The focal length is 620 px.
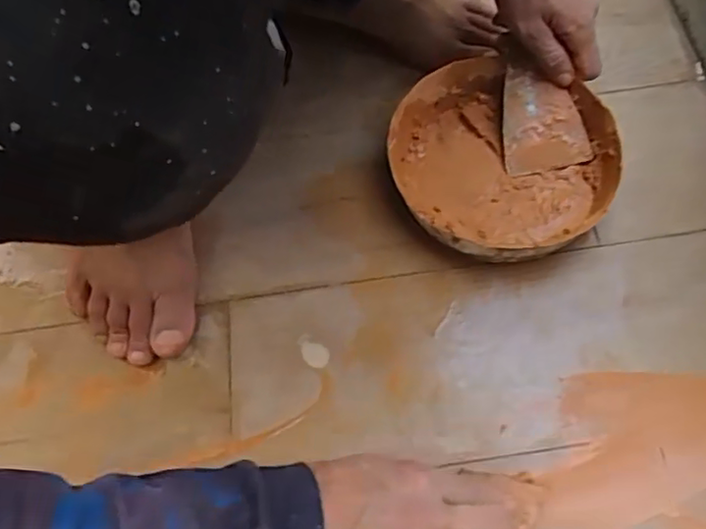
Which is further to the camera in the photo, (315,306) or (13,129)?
(315,306)

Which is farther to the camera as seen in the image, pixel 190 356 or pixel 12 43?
pixel 190 356

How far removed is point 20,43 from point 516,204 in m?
0.435

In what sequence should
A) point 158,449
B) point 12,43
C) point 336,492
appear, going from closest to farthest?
point 12,43 < point 336,492 < point 158,449

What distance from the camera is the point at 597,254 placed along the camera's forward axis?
48.7cm

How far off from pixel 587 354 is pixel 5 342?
1.478 ft

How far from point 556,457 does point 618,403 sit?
6.2cm

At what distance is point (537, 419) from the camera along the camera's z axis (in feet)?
1.443

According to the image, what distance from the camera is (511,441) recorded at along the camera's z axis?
43.7cm

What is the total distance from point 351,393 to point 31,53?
372 mm

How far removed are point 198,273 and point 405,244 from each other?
167 millimetres

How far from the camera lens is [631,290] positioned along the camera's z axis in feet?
1.522

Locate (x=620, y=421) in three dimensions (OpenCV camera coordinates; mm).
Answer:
(193, 113, 431)

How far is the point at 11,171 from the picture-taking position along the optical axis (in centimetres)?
14.2

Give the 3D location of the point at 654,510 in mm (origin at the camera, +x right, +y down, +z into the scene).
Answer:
(204, 167, 402)

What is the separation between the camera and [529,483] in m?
0.419

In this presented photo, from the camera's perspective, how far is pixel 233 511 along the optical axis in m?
0.326

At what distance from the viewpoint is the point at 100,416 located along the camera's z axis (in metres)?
0.484

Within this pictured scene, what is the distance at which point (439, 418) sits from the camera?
1.482ft

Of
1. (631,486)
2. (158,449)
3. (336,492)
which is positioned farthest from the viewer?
(158,449)

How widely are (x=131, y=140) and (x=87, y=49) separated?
0.022m

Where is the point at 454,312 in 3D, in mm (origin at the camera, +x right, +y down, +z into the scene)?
(79, 38, 480)

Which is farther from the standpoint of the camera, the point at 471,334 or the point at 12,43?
the point at 471,334
